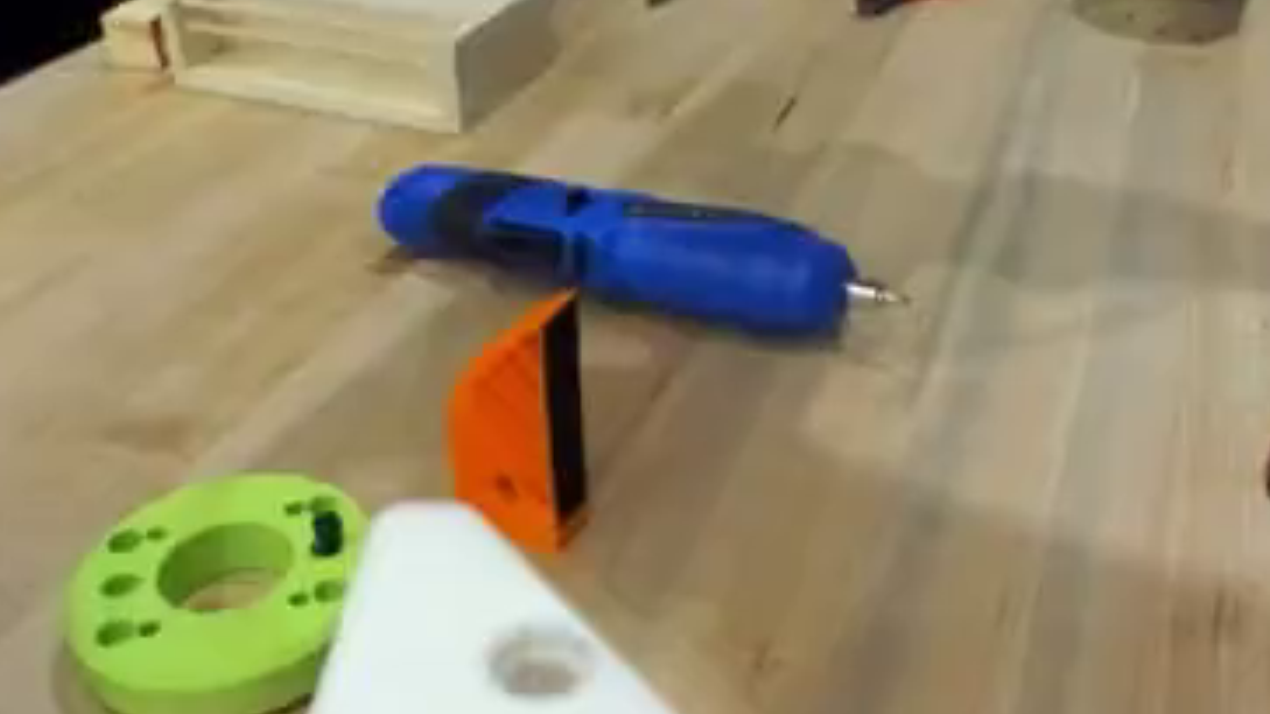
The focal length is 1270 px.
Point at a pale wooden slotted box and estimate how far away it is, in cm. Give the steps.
Location: (376, 36)
Endpoints: (173, 9), (547, 61)
Apparent size = sqrt((547 - 173)^2 + (61 - 9)^2) = 378 px
True size: about 20.8 cm
Depth = focal length * true size / apparent size = 1270 * 20.8 / 378 = 69.9 cm
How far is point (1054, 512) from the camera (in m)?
0.425
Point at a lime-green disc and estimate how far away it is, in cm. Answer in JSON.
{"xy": [190, 666], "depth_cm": 34.0}
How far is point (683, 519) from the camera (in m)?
0.419
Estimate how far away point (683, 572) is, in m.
0.399
